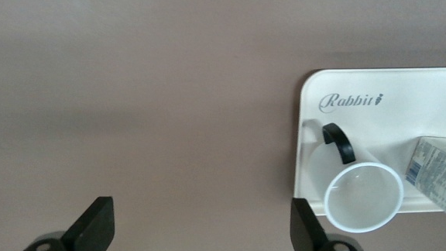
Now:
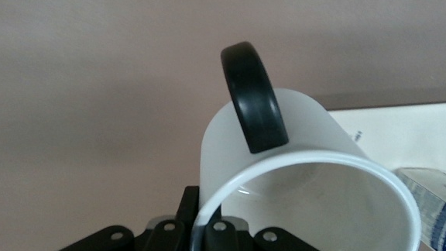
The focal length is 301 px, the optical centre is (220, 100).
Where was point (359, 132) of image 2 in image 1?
[381, 95]
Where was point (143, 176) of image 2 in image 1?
[153, 131]
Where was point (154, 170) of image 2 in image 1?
[164, 126]
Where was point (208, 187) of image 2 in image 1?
moved
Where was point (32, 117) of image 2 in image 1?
[43, 64]
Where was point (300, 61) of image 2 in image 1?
[321, 16]
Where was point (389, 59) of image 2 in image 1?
[418, 17]
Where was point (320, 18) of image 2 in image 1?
out of view
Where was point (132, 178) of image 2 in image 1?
[141, 133]
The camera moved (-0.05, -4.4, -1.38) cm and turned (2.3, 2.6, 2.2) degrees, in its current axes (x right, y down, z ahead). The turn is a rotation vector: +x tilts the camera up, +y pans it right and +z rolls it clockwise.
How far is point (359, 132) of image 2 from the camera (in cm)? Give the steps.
Match in image 1: (381, 95)
Lens distortion: small
Corrected for the turn = (381, 95) rotated by (-2.3, -2.6, -2.2) degrees = (364, 101)
Shift in y = 101 - 132 = -31 px
Pixels from centre = 101 - 100 = 1 px
Depth = (focal length · move down - pixels from centre · move ahead) / shift = (301 · (-4.4) - 1 · (-1.38)) / (-31) = (-1324.4 - (-1.38)) / (-31) = -1323.02 / (-31) = 42.7 cm
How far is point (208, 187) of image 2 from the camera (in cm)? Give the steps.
Match in image 1: it moved, so can't triangulate
Depth ≈ 12.9 cm
